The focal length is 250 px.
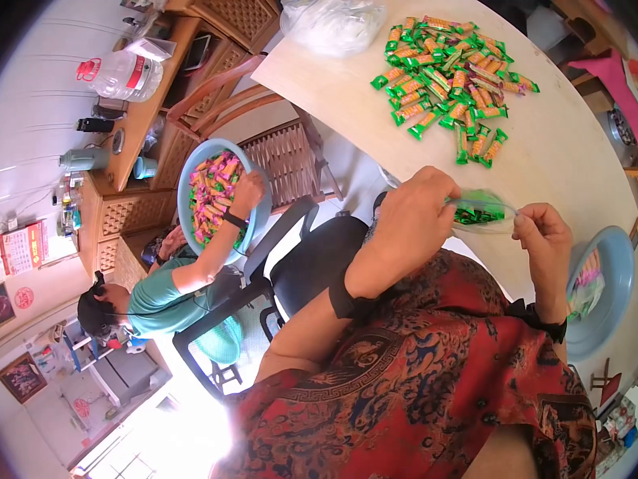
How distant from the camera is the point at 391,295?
0.30 meters

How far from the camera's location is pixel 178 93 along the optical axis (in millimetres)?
1030

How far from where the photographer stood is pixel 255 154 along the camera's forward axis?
2.989ft

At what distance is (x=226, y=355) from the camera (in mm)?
1607

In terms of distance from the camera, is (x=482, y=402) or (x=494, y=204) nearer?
(x=482, y=402)

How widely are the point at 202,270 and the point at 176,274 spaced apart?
0.09 m

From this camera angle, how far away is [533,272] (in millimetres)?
200

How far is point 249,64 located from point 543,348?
2.776 ft

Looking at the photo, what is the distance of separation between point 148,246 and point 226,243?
758 millimetres

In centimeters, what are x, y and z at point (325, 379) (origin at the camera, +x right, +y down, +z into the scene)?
(0.4, 10.2, 15.7)

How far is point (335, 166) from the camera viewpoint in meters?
1.21

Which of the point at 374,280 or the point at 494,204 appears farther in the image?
the point at 494,204

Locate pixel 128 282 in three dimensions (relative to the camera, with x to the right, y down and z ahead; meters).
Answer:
(-1.178, 0.244, 1.147)

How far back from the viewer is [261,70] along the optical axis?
0.49 meters

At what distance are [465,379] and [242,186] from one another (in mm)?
687

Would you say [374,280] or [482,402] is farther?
[374,280]

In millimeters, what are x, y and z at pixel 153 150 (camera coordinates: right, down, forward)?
(-1037, -568, 1196)

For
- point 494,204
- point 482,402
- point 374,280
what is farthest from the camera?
point 494,204

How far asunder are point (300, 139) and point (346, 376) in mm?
852

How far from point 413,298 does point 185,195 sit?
908 mm

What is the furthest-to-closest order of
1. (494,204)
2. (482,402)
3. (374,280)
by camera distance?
1. (494,204)
2. (374,280)
3. (482,402)

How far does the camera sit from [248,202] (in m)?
0.69

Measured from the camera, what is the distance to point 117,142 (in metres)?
0.94
